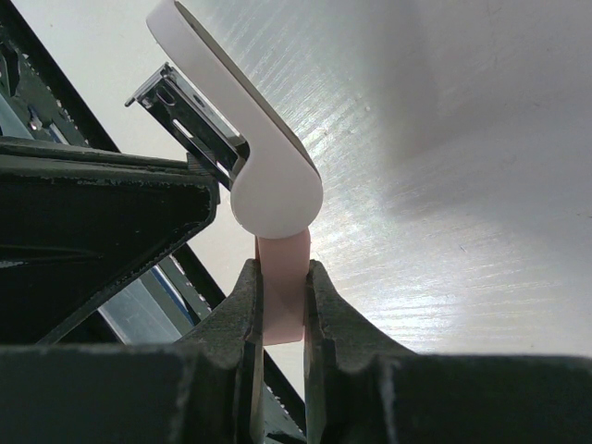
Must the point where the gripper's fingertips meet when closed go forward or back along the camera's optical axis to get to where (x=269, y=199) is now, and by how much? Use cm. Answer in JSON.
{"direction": "back", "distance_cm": 3.8}

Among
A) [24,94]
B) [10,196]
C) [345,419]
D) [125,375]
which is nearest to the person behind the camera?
[125,375]

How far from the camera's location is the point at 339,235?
0.579ft

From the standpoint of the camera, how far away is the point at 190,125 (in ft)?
0.35

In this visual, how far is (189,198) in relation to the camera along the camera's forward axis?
0.340 ft

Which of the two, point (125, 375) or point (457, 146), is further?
point (457, 146)

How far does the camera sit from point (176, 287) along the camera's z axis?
361 mm

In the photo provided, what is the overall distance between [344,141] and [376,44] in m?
0.04

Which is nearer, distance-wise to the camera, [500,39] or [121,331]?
[500,39]

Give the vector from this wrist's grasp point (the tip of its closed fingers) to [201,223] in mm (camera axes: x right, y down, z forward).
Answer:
(-22, -17, -42)

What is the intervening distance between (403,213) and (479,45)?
62mm

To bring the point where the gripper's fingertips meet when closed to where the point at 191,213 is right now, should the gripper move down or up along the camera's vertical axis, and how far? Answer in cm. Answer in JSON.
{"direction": "up", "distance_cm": 2.0}

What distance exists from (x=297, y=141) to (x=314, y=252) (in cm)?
9.2

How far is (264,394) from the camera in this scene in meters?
0.36

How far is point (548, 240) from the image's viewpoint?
4.56 inches

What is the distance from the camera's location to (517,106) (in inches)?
4.02

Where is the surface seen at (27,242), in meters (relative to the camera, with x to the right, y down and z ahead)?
(-0.064, 0.005, 0.093)

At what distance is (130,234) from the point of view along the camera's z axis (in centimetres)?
10.1

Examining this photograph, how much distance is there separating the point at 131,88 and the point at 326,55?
14.3 cm

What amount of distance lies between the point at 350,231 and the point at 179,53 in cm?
9.9

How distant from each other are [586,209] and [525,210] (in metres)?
0.01

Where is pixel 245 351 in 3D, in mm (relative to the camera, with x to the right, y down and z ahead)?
(-9, 23, 69)

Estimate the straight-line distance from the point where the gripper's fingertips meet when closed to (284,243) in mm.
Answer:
30

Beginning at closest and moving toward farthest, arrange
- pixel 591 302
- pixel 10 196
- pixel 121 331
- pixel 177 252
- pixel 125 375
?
pixel 125 375, pixel 10 196, pixel 591 302, pixel 177 252, pixel 121 331

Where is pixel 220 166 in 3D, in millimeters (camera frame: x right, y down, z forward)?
(-22, -16, 114)

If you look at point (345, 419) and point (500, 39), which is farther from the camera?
point (500, 39)

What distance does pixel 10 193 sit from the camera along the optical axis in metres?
0.09
